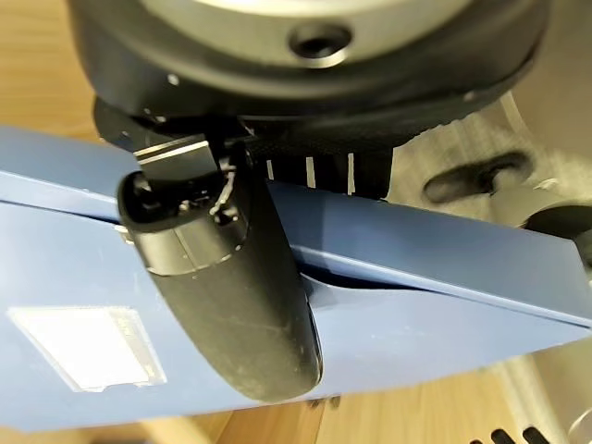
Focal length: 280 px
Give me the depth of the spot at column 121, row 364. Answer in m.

Depth: 0.175 m.

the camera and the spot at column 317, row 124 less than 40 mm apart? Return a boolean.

False

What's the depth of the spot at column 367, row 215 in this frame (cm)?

It's roughly 11.5 cm from the lens.

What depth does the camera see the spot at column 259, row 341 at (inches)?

3.1 in, roughly.

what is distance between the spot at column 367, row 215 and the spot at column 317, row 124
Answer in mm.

About 63 mm, straight-line.

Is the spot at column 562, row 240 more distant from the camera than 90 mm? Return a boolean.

True

